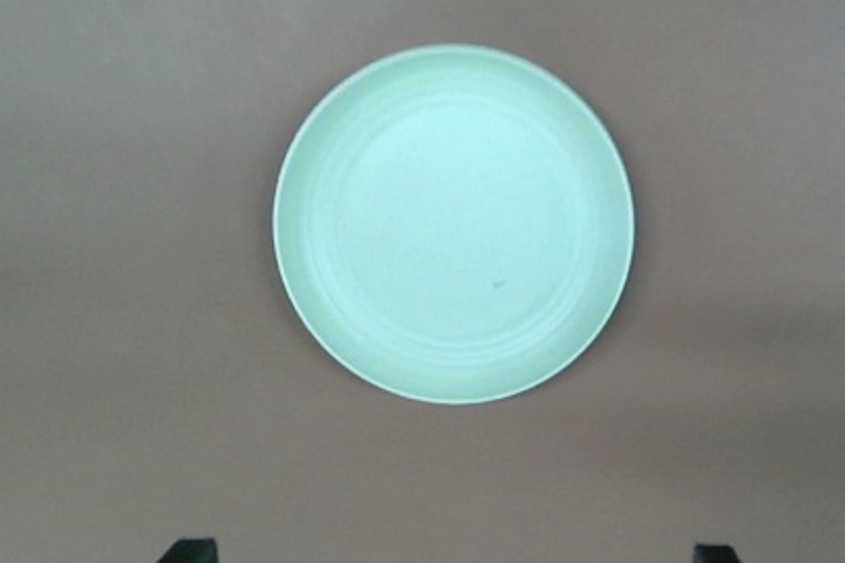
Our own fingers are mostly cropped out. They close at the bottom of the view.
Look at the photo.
Operator: How should the TCP move vertically in its camera image, up or down, to point straight at the green plate seen at (453,223)? Reply in plain English.
Robot: Pointing the TCP at the green plate seen at (453,223) means moving it in the image up.
Operator: Estimate the camera's range to the green plate seen at (453,223). I need it in cm. Reply in plain English.
Robot: From where the picture was taken, the green plate seen at (453,223) is about 52.2 centimeters away.
Operator: How far should you strafe to line up with the green plate seen at (453,223)? I need it in cm. Reply in plain English.
Robot: The off-center distance of the green plate seen at (453,223) from the gripper centerline is 2.6 centimeters to the left.
